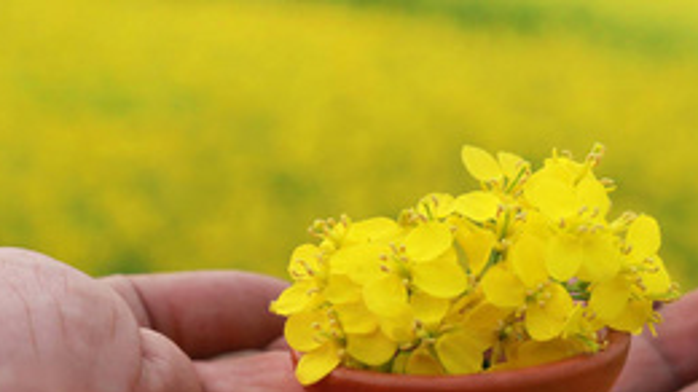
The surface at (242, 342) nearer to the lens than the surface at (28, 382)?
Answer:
no
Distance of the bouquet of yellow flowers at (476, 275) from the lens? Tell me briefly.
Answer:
The depth is 30.4 cm.
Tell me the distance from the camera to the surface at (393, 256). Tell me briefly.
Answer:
Depth: 29.9 cm.
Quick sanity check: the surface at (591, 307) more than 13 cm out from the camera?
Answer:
yes
